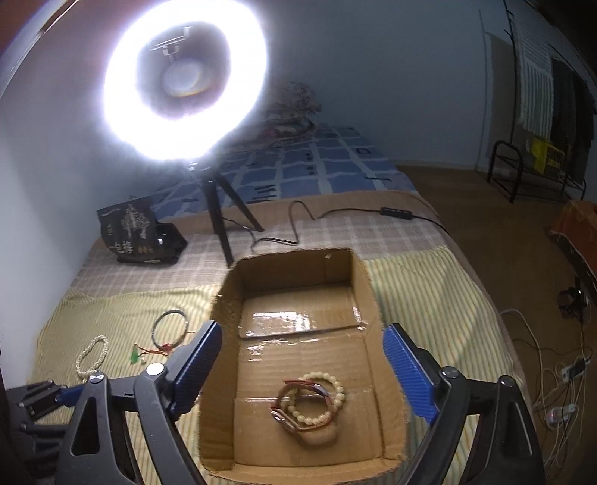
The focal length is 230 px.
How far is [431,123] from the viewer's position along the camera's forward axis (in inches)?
51.01

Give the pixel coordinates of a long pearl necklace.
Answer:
[91,354]

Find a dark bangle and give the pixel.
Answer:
(169, 326)

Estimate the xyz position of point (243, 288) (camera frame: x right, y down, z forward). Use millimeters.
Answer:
(-83, 42, 325)

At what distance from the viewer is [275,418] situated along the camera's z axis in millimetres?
186

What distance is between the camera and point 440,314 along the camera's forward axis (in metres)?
0.264

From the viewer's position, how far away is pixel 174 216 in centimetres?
61.0

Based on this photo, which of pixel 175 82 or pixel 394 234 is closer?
pixel 175 82

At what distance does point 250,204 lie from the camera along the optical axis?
56.0cm

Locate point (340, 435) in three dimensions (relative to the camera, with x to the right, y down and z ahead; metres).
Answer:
(0.041, 0.177, 0.178)

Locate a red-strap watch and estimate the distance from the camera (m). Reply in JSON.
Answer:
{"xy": [295, 410], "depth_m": 0.200}

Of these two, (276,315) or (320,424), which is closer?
(320,424)

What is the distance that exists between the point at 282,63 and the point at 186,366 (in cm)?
162.0

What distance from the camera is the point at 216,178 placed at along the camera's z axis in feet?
1.197

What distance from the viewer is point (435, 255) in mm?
342

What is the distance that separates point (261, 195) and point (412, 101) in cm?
142.5

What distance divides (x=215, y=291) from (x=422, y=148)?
1787mm

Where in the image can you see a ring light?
[184, 80]

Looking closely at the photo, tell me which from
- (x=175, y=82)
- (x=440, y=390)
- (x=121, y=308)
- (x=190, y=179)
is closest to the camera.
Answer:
(x=440, y=390)

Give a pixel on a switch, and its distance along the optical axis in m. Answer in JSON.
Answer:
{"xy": [395, 213], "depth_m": 0.449}

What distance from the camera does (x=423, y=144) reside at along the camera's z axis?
55.85 inches

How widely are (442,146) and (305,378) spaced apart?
6.299 ft

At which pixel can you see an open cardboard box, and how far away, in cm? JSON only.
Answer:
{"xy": [228, 332], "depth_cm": 25.8}
